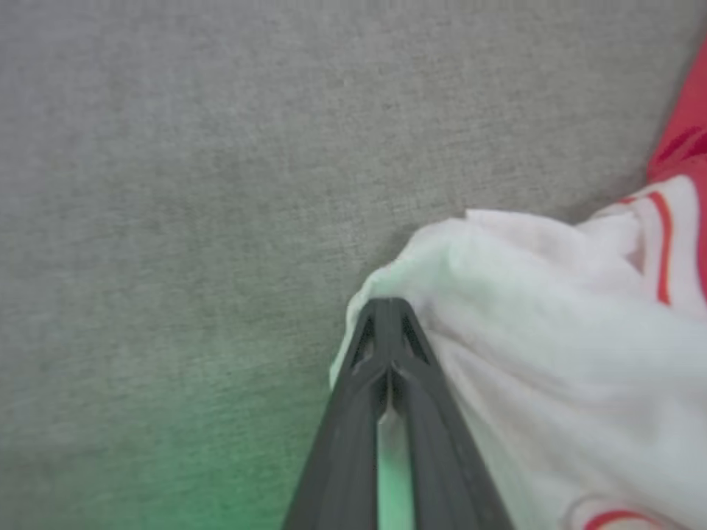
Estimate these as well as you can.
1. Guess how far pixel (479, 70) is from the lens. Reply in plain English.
The distance between the lens and pixel (479, 70) is 115 mm.
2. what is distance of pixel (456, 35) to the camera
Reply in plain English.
Along the camera's viewing axis, pixel (456, 35) is 120 mm out.
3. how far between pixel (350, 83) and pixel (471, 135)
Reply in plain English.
A straight line from pixel (350, 83) to pixel (471, 135) would be 43 mm long.
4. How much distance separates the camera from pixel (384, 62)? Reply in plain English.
From the lens, pixel (384, 62) is about 118 mm away.
